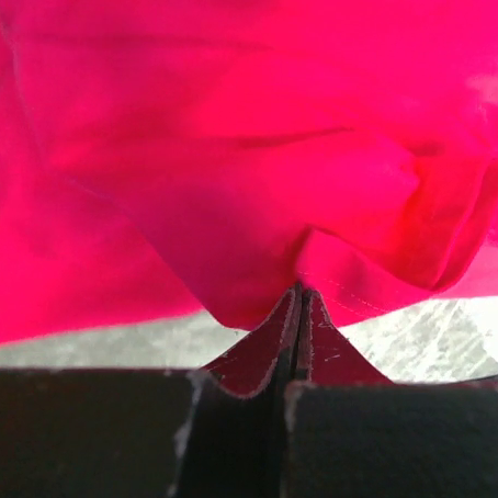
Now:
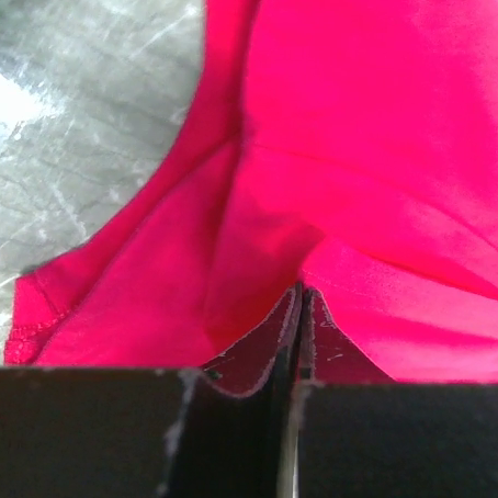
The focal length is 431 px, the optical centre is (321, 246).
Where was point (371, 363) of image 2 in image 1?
on the gripper
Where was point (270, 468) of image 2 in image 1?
on the gripper
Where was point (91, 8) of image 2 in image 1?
out of view
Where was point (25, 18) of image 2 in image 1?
out of view
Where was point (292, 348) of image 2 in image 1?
on the gripper
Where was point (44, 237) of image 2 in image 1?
out of view
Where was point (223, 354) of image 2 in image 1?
on the gripper
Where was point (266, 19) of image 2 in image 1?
out of view
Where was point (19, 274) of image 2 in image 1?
out of view
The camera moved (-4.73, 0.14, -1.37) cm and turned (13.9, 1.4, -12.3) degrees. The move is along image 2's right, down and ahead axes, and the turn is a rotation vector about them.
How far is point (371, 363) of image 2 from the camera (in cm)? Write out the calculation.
In image 1: it moves with the camera, so can't triangulate
Estimated depth ≈ 8.5 cm
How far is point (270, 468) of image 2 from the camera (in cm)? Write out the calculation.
In image 1: it moves with the camera, so can't triangulate
Estimated depth ≈ 6.4 cm
